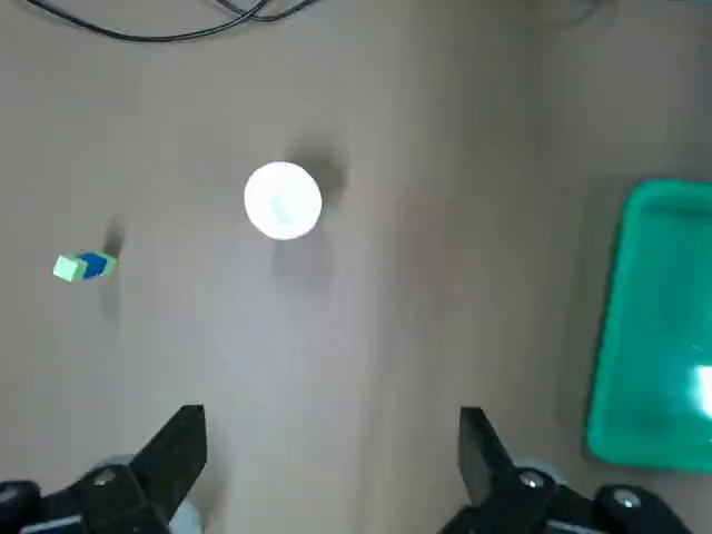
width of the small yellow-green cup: 0.08 m
